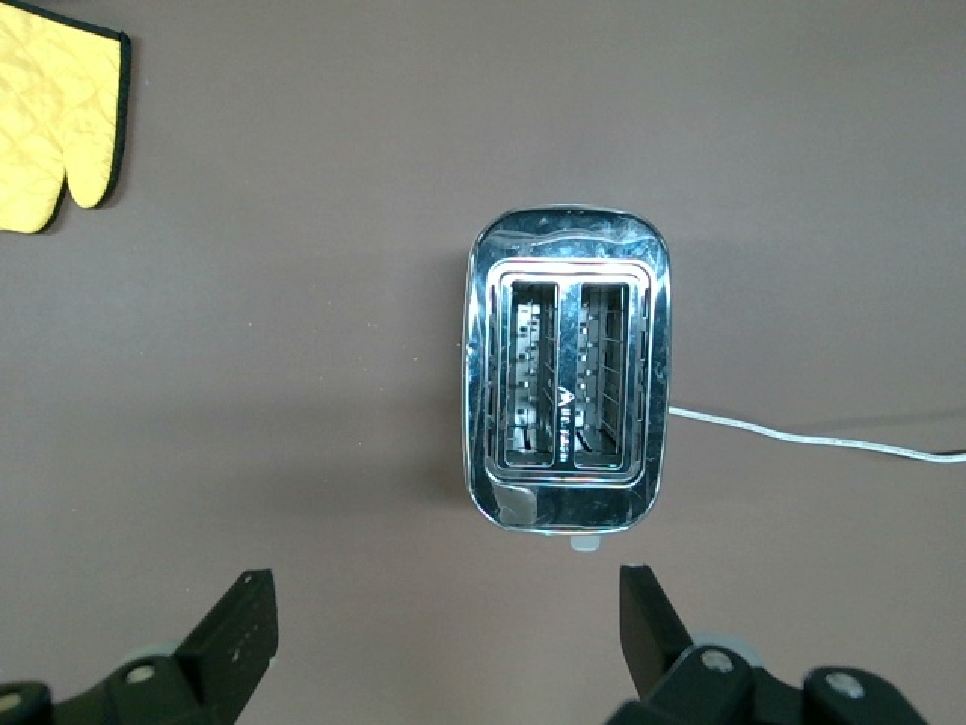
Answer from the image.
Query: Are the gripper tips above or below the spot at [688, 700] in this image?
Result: above
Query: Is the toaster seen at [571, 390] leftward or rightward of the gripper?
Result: right
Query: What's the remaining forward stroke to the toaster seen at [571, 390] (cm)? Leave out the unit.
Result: 28.0
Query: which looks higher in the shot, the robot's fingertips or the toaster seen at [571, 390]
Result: the toaster seen at [571, 390]
